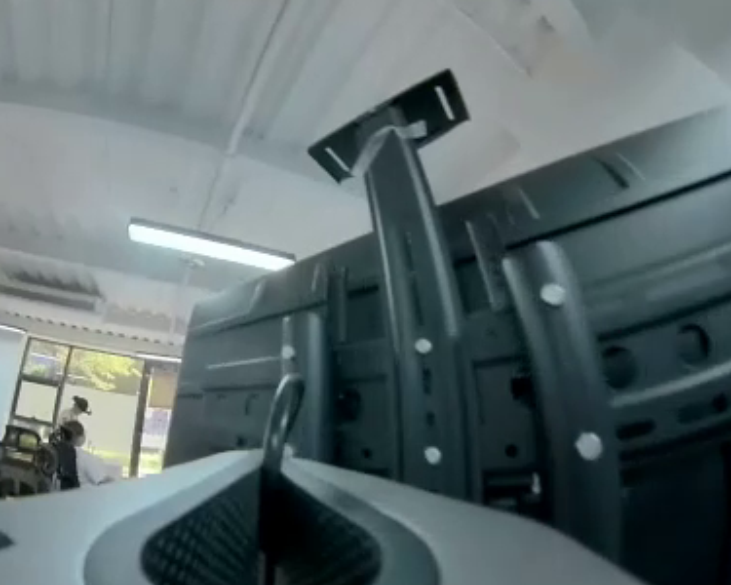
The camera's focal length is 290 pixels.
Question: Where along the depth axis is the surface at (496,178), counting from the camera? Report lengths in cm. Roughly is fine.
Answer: 188cm

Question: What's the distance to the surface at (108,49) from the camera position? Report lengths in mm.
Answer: 839mm

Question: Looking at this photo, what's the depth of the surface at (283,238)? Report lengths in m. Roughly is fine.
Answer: 2.58m

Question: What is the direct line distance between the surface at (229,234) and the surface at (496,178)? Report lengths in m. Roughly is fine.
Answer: 2.13m

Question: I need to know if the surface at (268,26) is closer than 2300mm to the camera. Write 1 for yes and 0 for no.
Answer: 1

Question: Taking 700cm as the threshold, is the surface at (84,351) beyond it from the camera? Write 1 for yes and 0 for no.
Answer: 0

